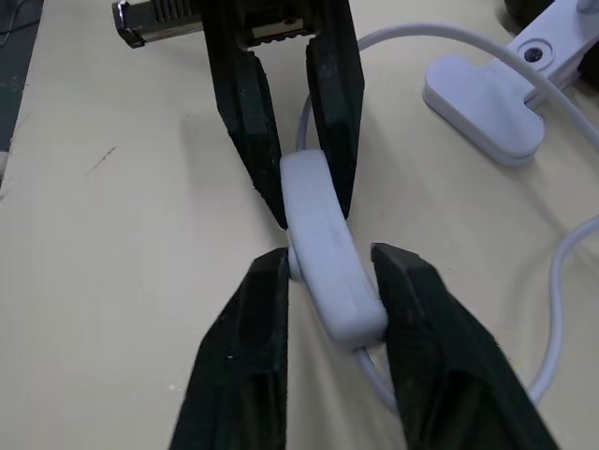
- What's the z-distance of pixel (364,369) from the camera?
- Its depth is about 8.9 centimetres.
- What's the z-distance of pixel (220,339) from the camera?
- Its depth is about 6.9 centimetres.
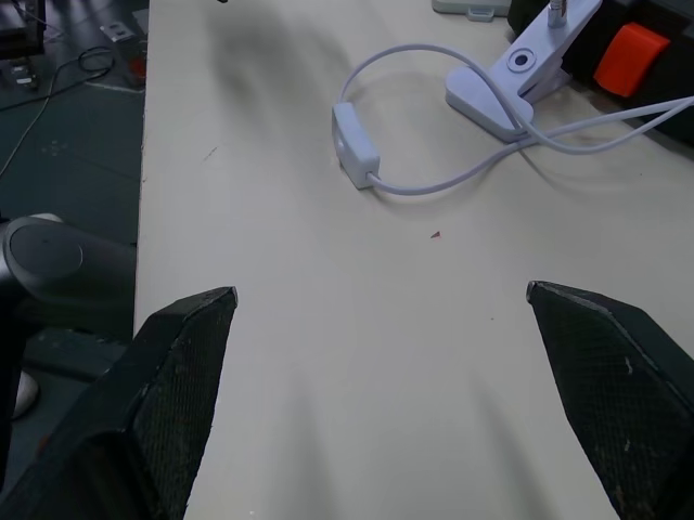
- What's the z-distance of pixel (193,181) from the camera?
- Its depth is about 26.5 centimetres.
- What's the z-distance of pixel (419,83) from the camera?
- Its depth is about 33.0 centimetres.
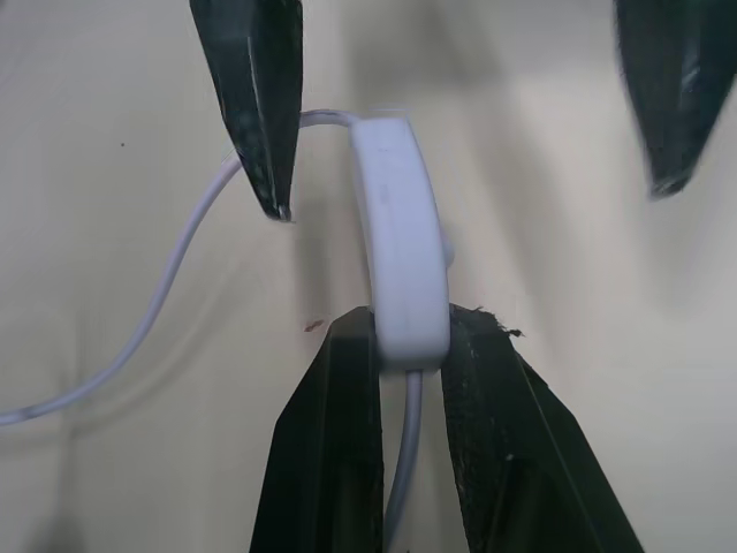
- What's the z-distance of pixel (646,91) from the camera?
- Its depth is about 8.0 centimetres.
- What's the z-distance of pixel (700,143) from the camera?
- Its depth is about 7.1 centimetres.
